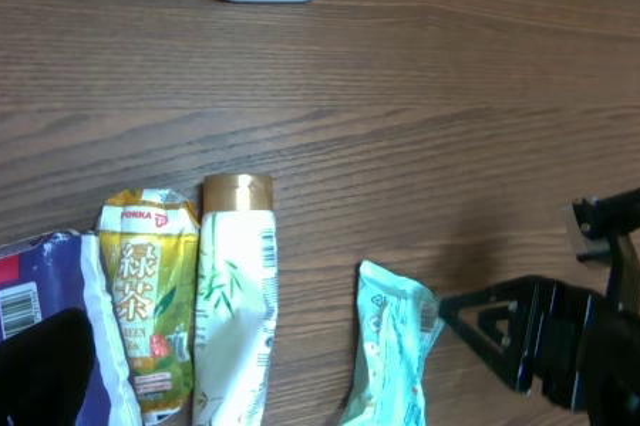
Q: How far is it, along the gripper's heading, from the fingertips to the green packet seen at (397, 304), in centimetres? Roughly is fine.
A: approximately 20 centimetres
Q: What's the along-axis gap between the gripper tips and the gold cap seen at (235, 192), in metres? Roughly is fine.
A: approximately 0.20 metres
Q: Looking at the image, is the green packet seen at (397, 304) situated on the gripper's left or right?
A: right
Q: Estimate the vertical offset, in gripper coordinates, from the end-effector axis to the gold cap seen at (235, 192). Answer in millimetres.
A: down: 74 millimetres
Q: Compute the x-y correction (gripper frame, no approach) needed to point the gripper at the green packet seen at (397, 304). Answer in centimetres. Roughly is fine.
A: right: 5 centimetres and down: 18 centimetres
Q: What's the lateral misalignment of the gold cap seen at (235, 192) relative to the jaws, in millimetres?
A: left: 60 millimetres
